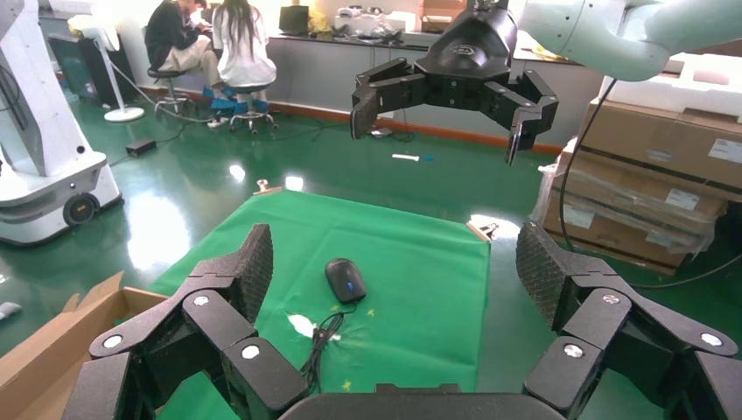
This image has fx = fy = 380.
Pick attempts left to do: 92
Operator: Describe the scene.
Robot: A robot gripper hovers over a green cloth with a computer mouse and its cable on it. Another robot arm with a black gripper reaches in from above, and cardboard boxes sit on both sides. Two people are seated on stools near a counter in the background.
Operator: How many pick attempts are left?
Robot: There are 92 pick attempts left.
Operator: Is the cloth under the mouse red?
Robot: No, it's green.
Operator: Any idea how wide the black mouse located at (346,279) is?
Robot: Approximately 57 mm
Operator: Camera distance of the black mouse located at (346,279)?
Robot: Approximately 670 mm
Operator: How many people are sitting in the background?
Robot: There are two people sitting in the background.
